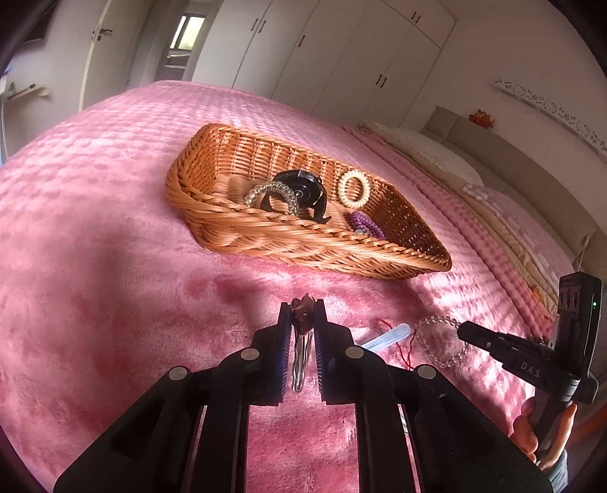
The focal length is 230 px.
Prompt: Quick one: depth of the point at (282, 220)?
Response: 5.7 inches.

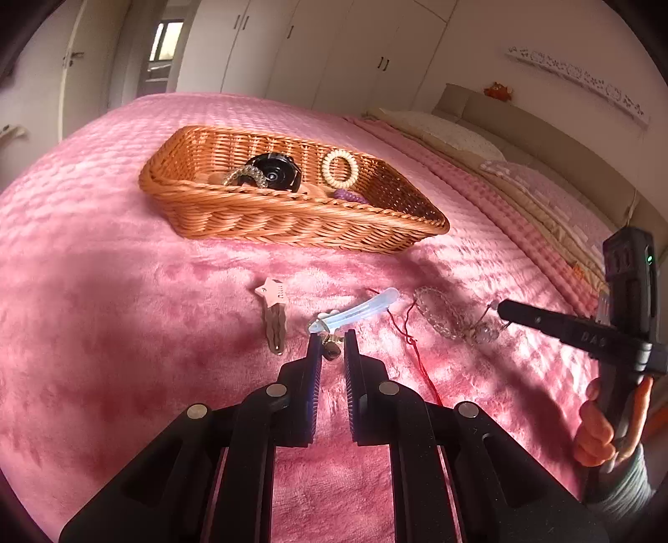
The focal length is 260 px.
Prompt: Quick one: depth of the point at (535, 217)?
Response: 26.8 inches.

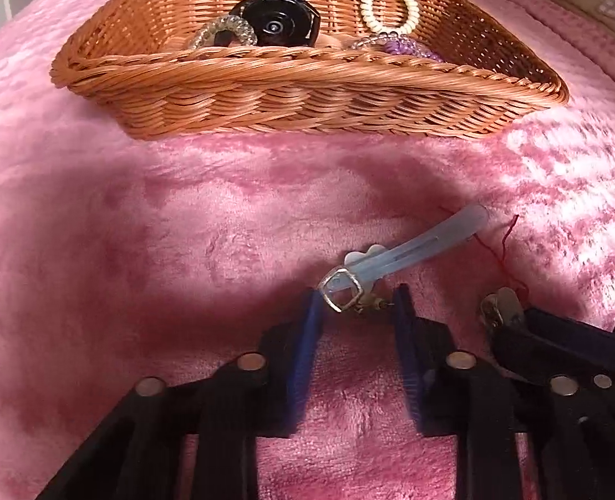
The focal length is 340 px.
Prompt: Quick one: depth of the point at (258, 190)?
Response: 6.0 inches.

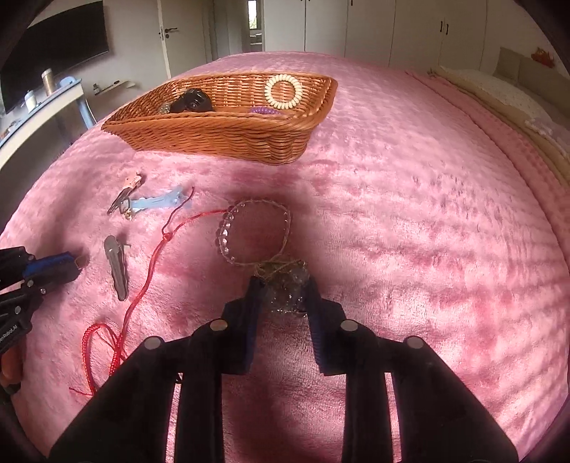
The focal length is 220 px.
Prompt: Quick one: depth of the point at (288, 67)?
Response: 22.3 inches.

